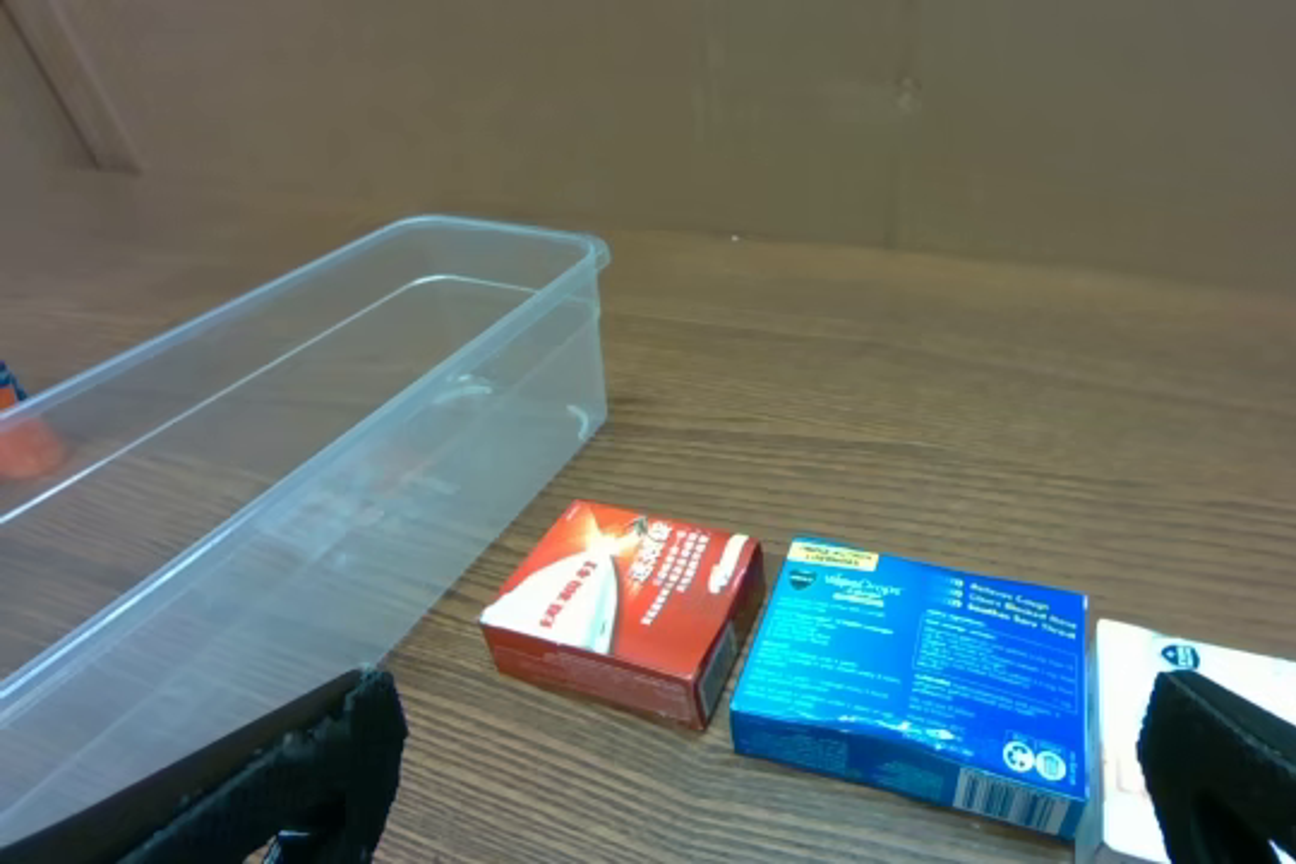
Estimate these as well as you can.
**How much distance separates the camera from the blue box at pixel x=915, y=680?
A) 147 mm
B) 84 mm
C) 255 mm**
C)

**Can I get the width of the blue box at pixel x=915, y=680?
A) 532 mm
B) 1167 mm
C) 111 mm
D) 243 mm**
C)

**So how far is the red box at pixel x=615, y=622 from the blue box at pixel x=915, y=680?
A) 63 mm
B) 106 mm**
B)

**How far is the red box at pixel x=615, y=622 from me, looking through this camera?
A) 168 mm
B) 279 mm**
B)

